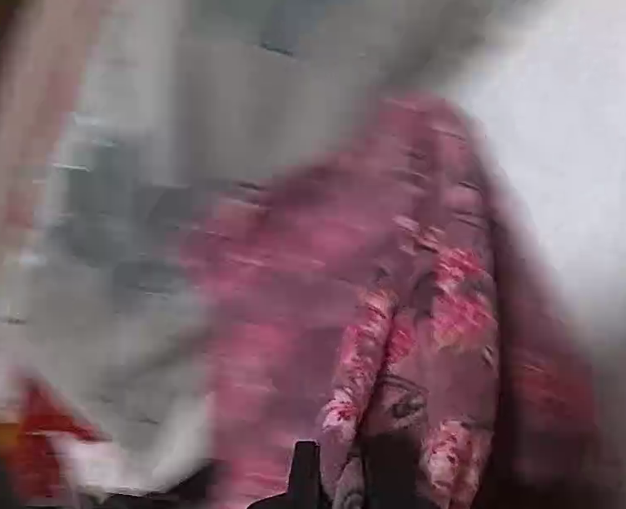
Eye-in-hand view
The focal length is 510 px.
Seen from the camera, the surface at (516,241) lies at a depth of 21.5 centimetres.
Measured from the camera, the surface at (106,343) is 48.3 centimetres away.
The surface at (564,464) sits 14.5 centimetres from the camera.
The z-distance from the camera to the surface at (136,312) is 46.1 centimetres.
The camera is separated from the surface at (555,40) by 24.9 centimetres.
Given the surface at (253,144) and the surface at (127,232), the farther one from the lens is the surface at (127,232).
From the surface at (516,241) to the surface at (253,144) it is 21.8 centimetres.
